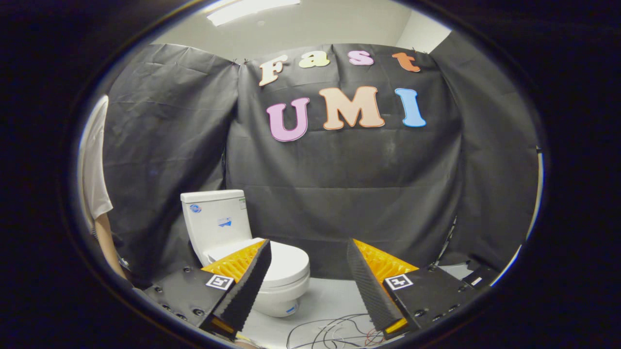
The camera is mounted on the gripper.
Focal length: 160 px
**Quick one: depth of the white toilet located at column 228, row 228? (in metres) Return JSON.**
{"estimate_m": 0.697}

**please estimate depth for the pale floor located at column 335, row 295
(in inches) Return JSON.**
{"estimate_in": 25.2}

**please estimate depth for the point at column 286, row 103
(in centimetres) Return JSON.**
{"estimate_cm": 87.8}

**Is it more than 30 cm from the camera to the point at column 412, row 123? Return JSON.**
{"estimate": true}

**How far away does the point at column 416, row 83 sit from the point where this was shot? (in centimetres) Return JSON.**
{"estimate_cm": 63.4}

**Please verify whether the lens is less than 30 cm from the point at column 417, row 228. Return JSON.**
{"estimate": false}

